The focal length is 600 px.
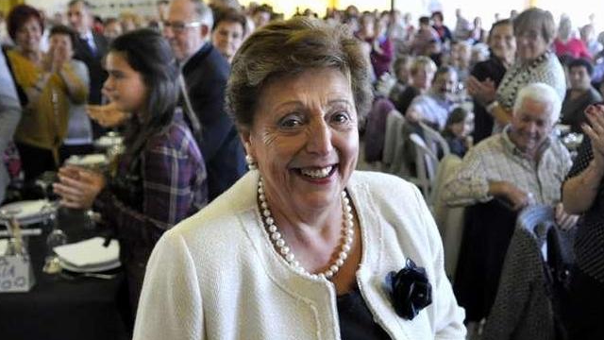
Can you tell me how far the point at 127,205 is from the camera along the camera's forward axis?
5.94 feet

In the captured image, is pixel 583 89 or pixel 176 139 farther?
pixel 583 89

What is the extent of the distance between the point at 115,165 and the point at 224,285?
3.48 feet

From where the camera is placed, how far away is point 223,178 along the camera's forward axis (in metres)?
2.59

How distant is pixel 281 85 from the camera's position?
966 mm

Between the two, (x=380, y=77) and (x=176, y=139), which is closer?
(x=176, y=139)

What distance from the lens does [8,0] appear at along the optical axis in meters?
13.3

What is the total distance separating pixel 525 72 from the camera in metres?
3.11

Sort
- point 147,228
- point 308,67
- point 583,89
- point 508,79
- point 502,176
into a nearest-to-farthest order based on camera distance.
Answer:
point 308,67 → point 147,228 → point 502,176 → point 508,79 → point 583,89

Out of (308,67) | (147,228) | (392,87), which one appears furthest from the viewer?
(392,87)

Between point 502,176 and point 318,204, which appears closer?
point 318,204

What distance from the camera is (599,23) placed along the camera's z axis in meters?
11.6

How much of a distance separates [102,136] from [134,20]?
5.44 meters

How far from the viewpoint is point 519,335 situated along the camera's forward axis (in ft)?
6.99

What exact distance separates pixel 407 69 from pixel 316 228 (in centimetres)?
462

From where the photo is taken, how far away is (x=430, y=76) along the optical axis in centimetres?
494

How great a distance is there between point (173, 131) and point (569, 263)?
1.60 m

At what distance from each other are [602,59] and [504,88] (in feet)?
14.7

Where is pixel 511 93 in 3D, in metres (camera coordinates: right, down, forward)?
(1.11, -0.41, 3.17)

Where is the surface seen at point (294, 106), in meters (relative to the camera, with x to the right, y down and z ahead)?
(-0.01, -0.10, 0.96)

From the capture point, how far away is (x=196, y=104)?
2.58m

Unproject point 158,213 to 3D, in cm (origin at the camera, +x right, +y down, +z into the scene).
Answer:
(-41, 13, 173)

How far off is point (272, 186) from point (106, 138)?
3.16 m
